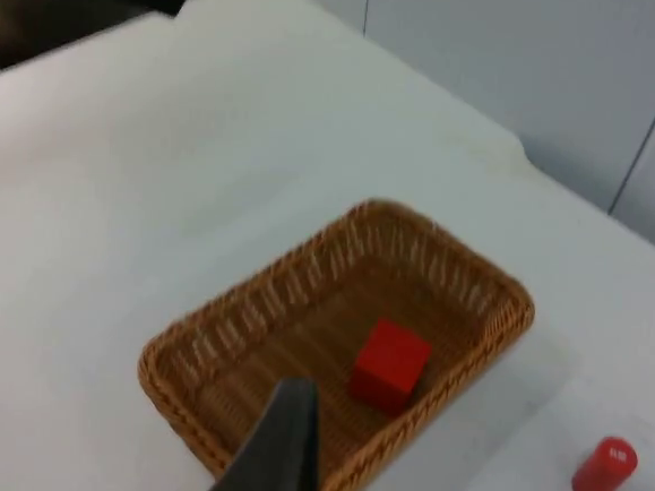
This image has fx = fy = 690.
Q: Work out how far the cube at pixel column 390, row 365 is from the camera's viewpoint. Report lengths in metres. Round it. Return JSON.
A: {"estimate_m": 0.54}
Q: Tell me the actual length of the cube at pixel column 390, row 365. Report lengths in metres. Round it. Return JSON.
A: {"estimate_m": 0.07}
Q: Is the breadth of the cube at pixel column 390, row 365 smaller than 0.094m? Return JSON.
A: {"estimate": true}
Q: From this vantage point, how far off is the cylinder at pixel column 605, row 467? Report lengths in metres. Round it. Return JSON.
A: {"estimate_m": 0.50}
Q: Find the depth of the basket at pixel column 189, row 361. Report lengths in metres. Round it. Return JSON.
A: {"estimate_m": 0.57}
